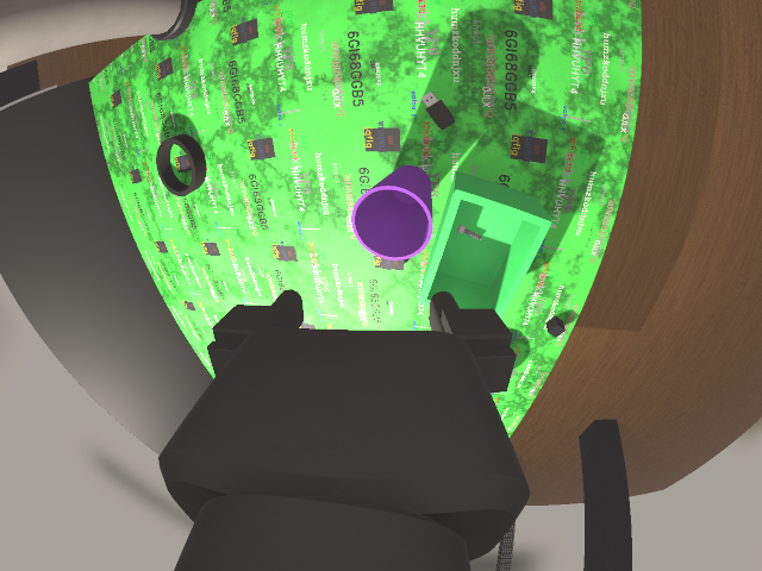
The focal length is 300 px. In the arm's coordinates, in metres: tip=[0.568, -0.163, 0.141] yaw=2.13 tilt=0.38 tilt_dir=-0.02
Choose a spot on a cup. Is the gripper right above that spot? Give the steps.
Cup: pixel (395, 214)
Where the gripper would land: (416, 185)
Error right in the picture ≈ -0.016 m
Error up in the picture ≈ -0.024 m
Picture right, in the arm's axes = (cos(yaw), sin(yaw)) = (cos(2.13), sin(2.13)) = (-0.531, 0.848)
Picture up, in the arm's axes = (-sin(yaw), cos(yaw)) = (-0.848, -0.531)
Move = error right · picture right + error up · picture up = -0.016 · (-0.531, 0.848) + (-0.024) · (-0.848, -0.531) = (0.029, -0.001) m
Goal = tip + move = (0.568, -0.163) + (0.029, -0.001) = (0.597, -0.164) m
Length of the move = √(0.029² + (-0.001)²) = 0.029 m
Lined up (within 0.02 m)? 0.029 ≥ 0.02, so no
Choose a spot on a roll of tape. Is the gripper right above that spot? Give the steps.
Roll of tape: pixel (167, 168)
Where the gripper would land: (416, 185)
Error right in the picture ≈ -0.378 m
Error up in the picture ≈ 0.026 m
Picture right, in the arm's axes = (cos(yaw), sin(yaw)) = (cos(2.13), sin(2.13)) = (-0.531, 0.848)
Picture up, in the arm's axes = (-sin(yaw), cos(yaw)) = (-0.848, -0.531)
Move = error right · picture right + error up · picture up = -0.378 · (-0.531, 0.848) + 0.026 · (-0.848, -0.531) = (0.179, -0.334) m
Goal = tip + move = (0.568, -0.163) + (0.179, -0.334) = (0.747, -0.497) m
Length of the move = √(0.179² + (-0.334)²) = 0.379 m
Lined up (within 0.02 m)? 0.379 ≥ 0.02, so no
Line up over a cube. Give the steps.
Cube: pixel (555, 326)
Where the gripper would land: (416, 185)
Error right in the picture ≈ 0.209 m
Error up in the picture ≈ -0.158 m
Picture right, in the arm's axes = (cos(yaw), sin(yaw)) = (cos(2.13), sin(2.13)) = (-0.531, 0.848)
Picture up, in the arm's axes = (-sin(yaw), cos(yaw)) = (-0.848, -0.531)
Move = error right · picture right + error up · picture up = 0.209 · (-0.531, 0.848) + (-0.158) · (-0.848, -0.531) = (0.023, 0.261) m
Goal = tip + move = (0.568, -0.163) + (0.023, 0.261) = (0.591, 0.098) m
Length of the move = √(0.023² + 0.261²) = 0.262 m
Lined up to begin with (within 0.02 m)? 0.262 ≥ 0.02, so no
